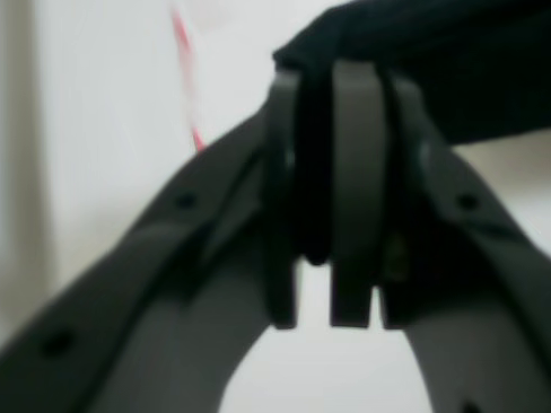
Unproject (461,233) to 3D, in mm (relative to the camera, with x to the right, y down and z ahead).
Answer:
(24, 3, 78)

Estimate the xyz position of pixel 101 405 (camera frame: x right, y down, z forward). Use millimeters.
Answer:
(-16, 18, 60)

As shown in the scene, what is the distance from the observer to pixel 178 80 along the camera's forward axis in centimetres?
42.8

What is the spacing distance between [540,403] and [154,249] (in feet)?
0.151

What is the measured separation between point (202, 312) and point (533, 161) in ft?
0.840

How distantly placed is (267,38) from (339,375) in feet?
0.684

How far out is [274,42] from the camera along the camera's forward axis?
1.266ft

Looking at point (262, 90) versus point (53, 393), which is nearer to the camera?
point (53, 393)

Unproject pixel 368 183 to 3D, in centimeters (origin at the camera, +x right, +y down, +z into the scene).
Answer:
(1.4, -0.4, 9.3)

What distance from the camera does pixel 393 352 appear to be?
1.068ft

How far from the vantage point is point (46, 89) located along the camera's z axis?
50.5cm

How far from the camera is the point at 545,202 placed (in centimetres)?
29.0

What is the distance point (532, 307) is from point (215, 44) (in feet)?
1.232

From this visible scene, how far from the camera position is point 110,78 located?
1.525 feet

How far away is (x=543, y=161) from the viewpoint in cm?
29.2

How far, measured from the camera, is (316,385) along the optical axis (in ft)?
1.144

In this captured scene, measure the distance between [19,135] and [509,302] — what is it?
66.8 centimetres

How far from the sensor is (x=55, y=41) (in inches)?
19.93

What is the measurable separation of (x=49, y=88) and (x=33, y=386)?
0.482 m
